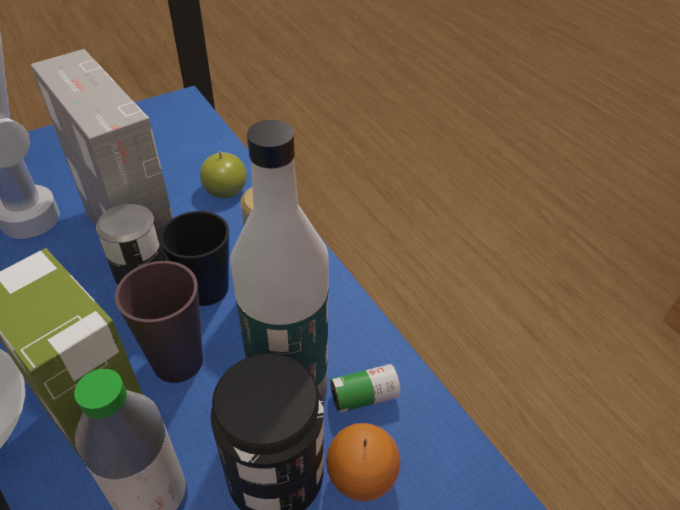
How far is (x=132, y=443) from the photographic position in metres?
0.415

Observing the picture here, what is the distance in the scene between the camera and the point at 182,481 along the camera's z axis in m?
0.506

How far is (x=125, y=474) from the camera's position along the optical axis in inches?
16.75

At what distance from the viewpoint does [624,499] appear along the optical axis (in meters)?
1.408

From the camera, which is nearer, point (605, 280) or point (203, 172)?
point (203, 172)

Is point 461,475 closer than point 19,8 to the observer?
Yes

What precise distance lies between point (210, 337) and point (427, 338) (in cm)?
114.7

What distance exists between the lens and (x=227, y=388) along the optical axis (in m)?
0.448

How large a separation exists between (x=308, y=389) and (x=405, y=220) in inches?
64.49

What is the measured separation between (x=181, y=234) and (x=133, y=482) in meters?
0.289

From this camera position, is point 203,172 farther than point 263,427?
Yes

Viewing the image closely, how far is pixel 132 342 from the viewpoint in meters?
0.637

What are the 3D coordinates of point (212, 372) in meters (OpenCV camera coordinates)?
(-0.129, 0.119, 0.614)

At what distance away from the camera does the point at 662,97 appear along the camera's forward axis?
2.636 meters

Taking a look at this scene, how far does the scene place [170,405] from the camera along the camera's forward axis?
1.925 feet

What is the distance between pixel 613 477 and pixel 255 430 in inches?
51.43

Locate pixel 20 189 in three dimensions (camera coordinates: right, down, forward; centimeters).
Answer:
(-37.1, -7.6, 70.5)
